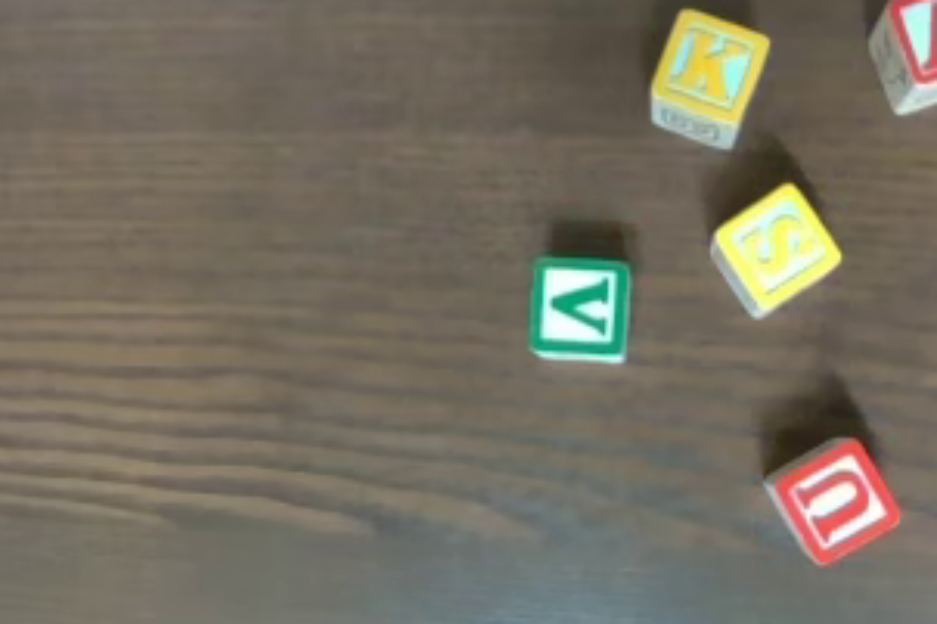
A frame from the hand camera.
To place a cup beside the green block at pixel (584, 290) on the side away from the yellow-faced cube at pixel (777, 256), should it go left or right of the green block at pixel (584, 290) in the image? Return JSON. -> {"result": "left"}
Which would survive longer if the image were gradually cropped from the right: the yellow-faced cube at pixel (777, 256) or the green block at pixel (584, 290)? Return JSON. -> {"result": "the green block"}
